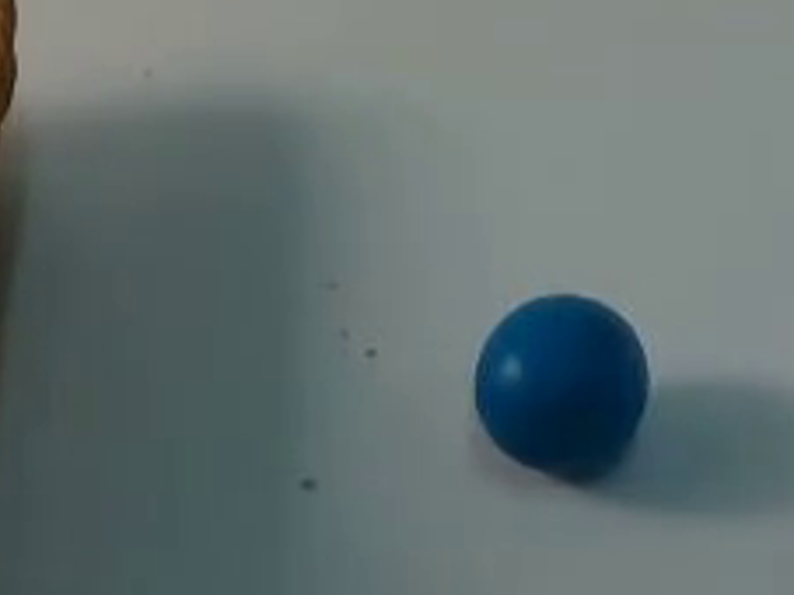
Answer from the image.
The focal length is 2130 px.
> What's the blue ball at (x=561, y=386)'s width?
About 0.041 metres, judging by the image.
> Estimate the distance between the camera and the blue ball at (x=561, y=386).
0.509 metres or so.
